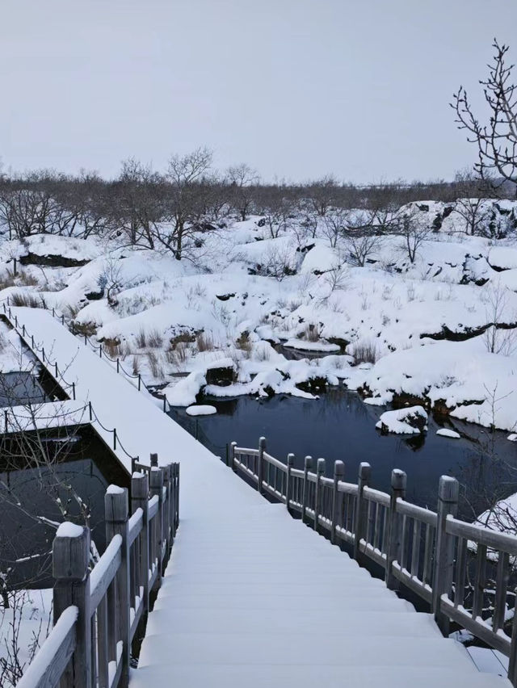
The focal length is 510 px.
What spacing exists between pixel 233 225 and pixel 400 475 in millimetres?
42286

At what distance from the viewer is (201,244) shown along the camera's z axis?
38.9m

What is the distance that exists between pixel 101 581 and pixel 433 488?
1197cm

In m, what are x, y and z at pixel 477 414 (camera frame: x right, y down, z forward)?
(7.49, 2.41, 17.41)

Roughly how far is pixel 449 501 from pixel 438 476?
1047 centimetres

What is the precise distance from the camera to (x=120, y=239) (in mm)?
43375

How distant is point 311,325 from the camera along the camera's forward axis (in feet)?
93.3

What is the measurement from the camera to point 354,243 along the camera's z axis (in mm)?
36688

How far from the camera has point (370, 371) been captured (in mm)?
21922

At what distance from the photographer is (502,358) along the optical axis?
1919 cm

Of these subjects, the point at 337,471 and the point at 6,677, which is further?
the point at 337,471

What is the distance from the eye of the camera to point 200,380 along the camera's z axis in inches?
818

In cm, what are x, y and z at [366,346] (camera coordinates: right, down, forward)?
(522, 14, 2470)

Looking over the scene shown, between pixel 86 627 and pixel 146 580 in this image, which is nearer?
pixel 86 627

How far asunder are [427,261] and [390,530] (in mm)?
30325

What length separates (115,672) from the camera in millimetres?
2588

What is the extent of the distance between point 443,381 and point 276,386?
6.51 metres

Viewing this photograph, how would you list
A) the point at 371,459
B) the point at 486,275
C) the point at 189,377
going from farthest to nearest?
the point at 486,275 > the point at 189,377 > the point at 371,459

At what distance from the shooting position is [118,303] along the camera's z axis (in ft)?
98.6

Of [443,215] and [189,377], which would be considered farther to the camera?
[443,215]

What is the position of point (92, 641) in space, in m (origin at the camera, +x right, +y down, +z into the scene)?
(-0.66, 1.18, 2.03)

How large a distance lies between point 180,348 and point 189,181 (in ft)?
74.9

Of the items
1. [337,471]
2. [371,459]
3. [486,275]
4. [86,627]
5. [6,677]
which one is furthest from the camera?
[486,275]
